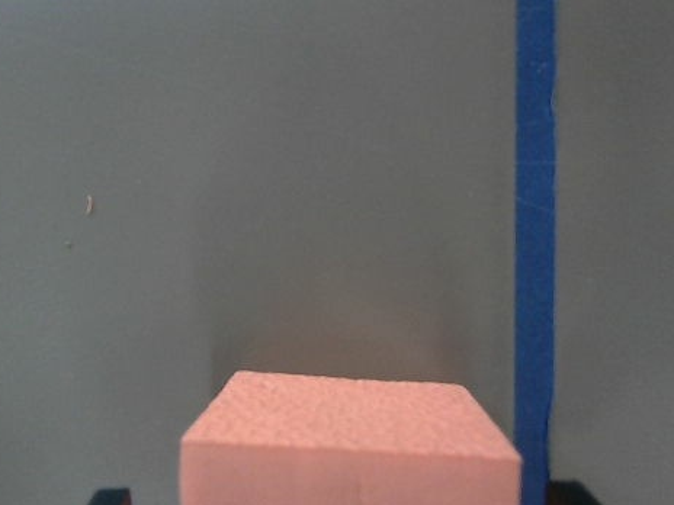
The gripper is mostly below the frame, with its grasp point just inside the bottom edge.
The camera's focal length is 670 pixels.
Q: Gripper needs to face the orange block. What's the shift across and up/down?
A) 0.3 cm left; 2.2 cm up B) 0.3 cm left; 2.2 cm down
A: A) 0.3 cm left; 2.2 cm up
